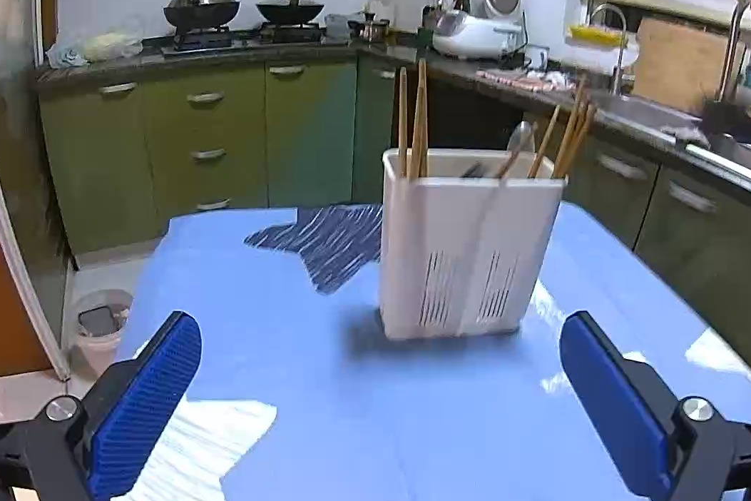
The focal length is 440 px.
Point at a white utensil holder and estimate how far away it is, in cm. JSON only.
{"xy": [463, 245], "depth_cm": 33.7}
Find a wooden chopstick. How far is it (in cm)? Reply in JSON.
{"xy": [539, 168], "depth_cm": 36.9}
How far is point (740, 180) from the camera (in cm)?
62.4
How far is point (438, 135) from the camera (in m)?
1.412
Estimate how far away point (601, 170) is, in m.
0.910
